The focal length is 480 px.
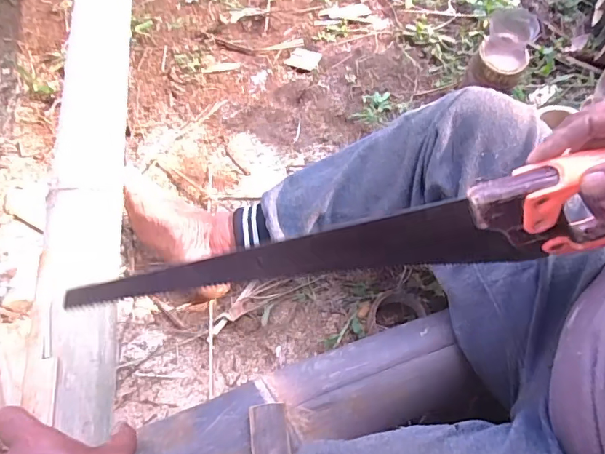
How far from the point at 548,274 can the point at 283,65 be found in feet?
2.14

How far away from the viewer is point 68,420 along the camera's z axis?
0.38 meters

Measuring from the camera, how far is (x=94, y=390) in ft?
1.32

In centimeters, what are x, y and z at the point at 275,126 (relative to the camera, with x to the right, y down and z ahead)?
(-4.5, -17.5, 83.2)

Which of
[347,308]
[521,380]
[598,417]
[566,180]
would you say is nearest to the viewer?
[598,417]

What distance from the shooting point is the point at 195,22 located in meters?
0.98

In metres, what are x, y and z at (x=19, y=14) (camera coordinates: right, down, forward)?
(-0.567, -0.427, 0.987)

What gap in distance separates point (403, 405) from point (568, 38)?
825 millimetres

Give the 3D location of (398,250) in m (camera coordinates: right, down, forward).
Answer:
(0.075, 0.018, 0.368)

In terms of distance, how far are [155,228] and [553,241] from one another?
0.48 m

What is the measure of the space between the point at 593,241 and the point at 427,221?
0.535 ft

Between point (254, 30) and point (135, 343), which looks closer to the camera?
point (135, 343)

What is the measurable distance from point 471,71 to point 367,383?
1.787ft

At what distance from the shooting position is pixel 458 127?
0.51 m

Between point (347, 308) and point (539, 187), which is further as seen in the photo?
point (347, 308)

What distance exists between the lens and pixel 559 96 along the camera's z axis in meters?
0.85

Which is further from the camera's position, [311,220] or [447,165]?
[311,220]

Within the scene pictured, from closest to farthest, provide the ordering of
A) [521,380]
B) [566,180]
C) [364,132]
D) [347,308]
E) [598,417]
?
[598,417], [566,180], [521,380], [347,308], [364,132]

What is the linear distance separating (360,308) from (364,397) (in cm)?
19.4

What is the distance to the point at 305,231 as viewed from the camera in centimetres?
58.3

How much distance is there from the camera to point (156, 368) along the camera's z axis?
0.62m

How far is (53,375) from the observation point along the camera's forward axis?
15.50 inches

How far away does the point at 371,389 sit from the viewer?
0.47m
